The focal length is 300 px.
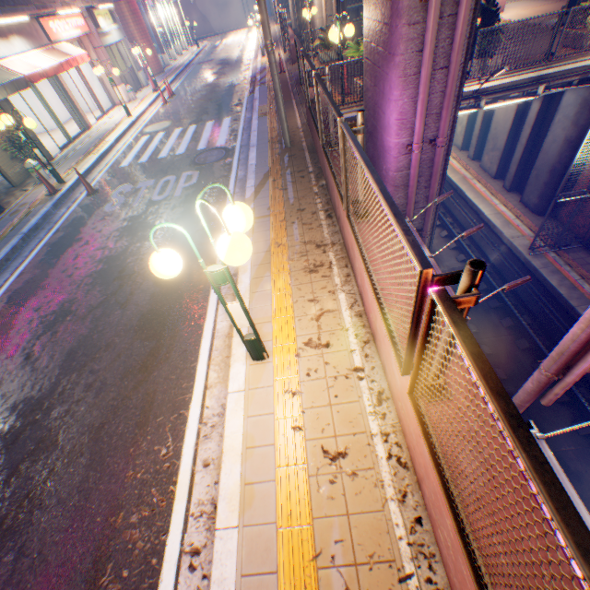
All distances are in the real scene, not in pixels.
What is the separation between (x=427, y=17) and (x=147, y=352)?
7442mm

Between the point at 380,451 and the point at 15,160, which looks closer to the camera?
the point at 380,451

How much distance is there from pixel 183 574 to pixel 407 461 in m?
2.38

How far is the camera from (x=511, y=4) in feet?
55.1

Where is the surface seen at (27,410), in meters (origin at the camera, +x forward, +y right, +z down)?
(4.38, -3.98, 1.72)

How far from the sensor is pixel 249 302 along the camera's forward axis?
477cm

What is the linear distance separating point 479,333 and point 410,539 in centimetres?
1110

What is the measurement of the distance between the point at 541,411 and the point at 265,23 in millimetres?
13416

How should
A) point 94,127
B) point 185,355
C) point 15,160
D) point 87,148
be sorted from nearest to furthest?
1. point 185,355
2. point 15,160
3. point 87,148
4. point 94,127

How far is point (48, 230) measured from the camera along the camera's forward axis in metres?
8.40

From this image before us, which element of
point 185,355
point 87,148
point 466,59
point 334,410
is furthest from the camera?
point 87,148

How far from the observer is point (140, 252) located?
677cm

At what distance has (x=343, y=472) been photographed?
2953 millimetres

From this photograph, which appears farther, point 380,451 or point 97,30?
point 97,30

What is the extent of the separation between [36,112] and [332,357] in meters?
21.3

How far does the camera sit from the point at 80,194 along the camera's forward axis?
9.83 metres

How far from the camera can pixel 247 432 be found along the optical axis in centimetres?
338

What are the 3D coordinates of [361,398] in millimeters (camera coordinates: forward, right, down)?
(3416, 774, 1201)

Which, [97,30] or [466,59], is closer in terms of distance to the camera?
[466,59]

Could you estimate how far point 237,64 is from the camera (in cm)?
2188

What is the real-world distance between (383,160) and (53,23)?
16258 mm

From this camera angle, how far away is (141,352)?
475cm

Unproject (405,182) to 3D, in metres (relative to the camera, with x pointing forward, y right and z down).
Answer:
(7.66, 2.86, -2.93)
